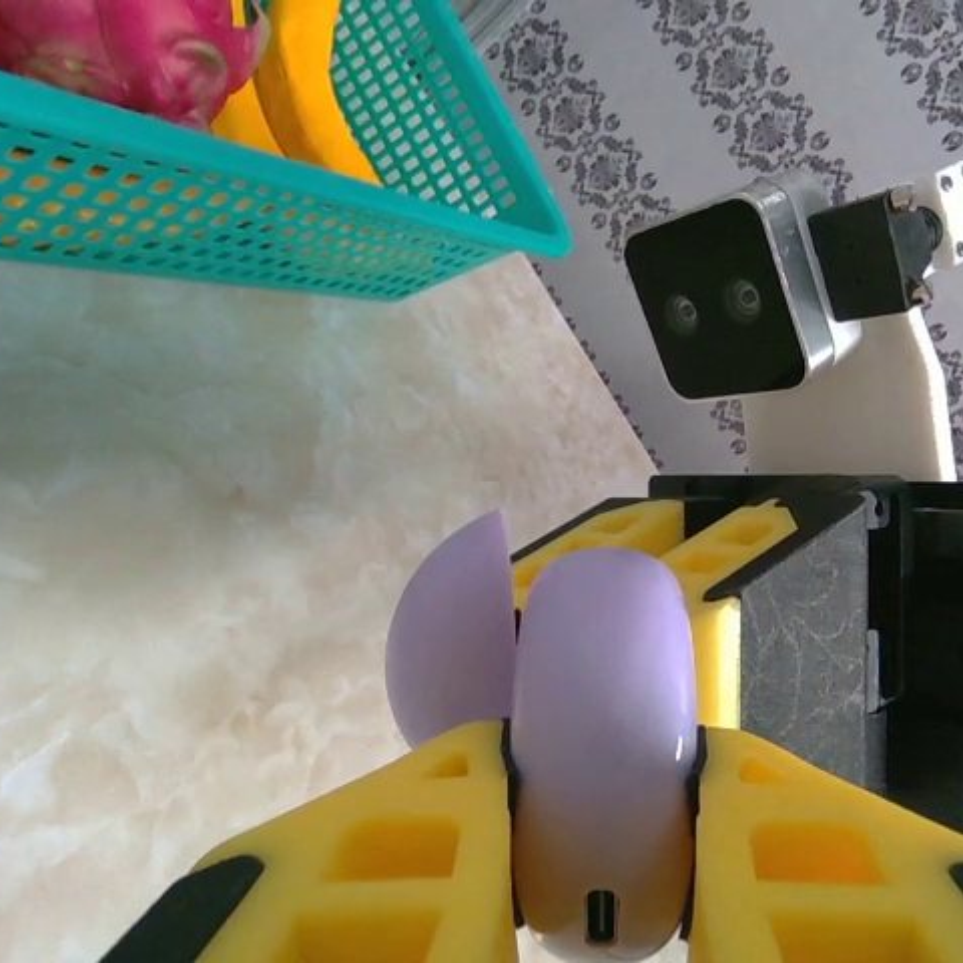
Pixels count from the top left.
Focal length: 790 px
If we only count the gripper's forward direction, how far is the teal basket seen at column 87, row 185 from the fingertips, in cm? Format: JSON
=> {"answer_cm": 19.0}
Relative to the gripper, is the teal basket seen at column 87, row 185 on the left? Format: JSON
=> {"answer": true}
